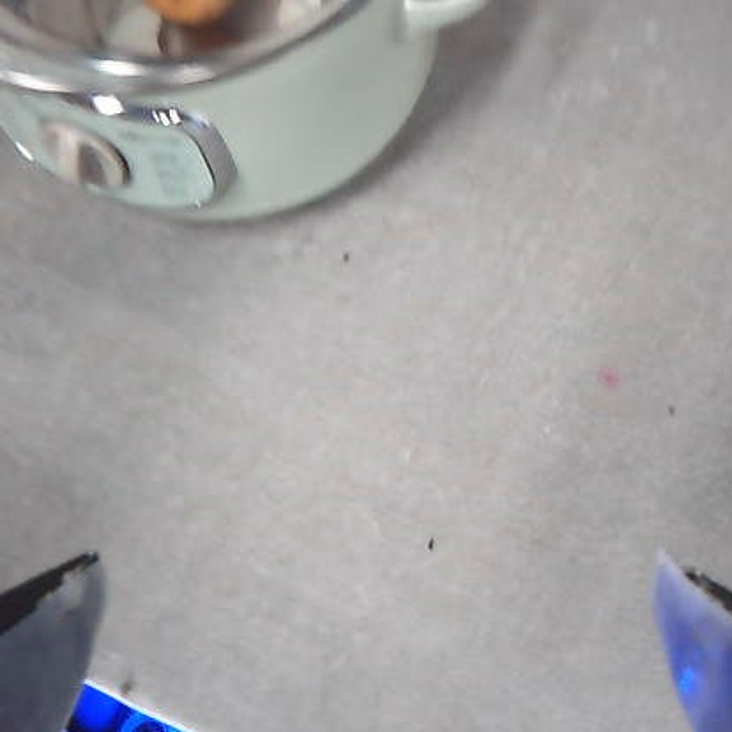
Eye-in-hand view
How far do the arm's fingertips sit from the knob @ (x=85, y=160)? Tell me briefly.
11.7 inches in a straight line.
how far left right up down to get on the lid @ (x=41, y=45)
Answer in a sentence.
The move is 5.6 inches left and 3.8 inches up.
Robot self-check: advance 20 inches in gripper direction; still short of the lid @ (x=41, y=45)? Yes or no?
No
